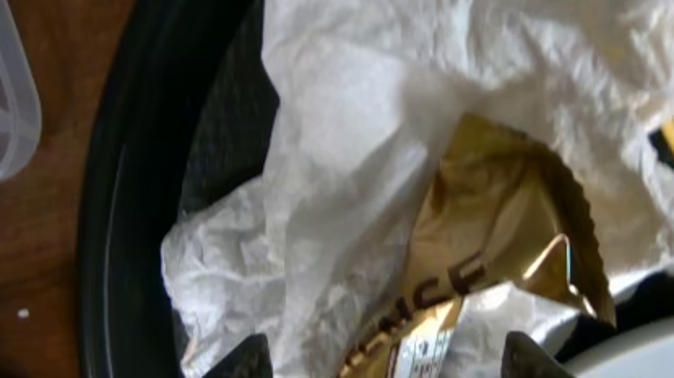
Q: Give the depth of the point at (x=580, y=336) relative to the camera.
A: 130 mm
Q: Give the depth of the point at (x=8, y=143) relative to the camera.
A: 160 mm
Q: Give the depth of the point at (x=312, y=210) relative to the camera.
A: 108 mm
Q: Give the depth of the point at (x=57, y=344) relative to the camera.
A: 178 mm
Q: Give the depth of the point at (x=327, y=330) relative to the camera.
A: 109 mm
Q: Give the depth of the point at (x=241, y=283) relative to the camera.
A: 134 mm
